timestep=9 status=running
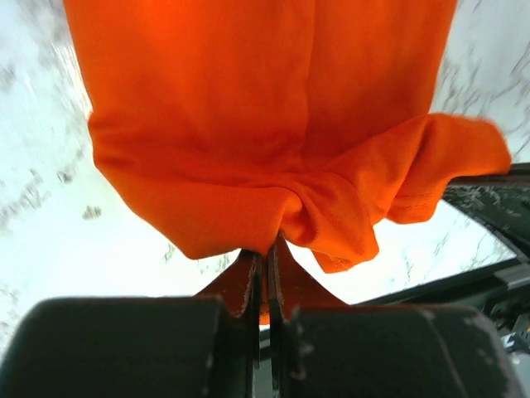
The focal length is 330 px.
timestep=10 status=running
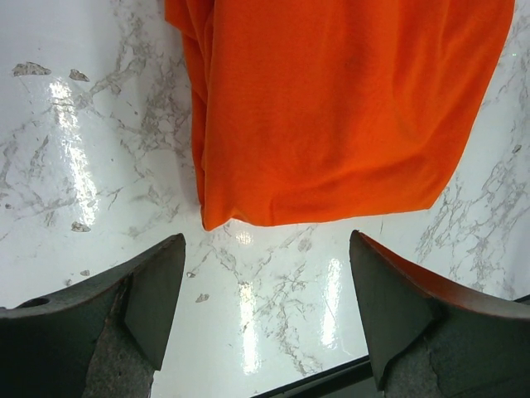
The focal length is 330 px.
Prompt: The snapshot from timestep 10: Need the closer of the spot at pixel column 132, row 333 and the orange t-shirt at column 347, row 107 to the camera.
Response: the spot at pixel column 132, row 333

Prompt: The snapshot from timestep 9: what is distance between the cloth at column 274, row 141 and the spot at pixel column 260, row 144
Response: ~0.3 inches

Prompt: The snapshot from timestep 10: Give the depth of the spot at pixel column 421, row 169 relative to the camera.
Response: ~10.0 inches

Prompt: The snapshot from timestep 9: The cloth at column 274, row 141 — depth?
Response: ~7.4 inches

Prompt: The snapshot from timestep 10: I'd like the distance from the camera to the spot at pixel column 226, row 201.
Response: ~7.6 inches

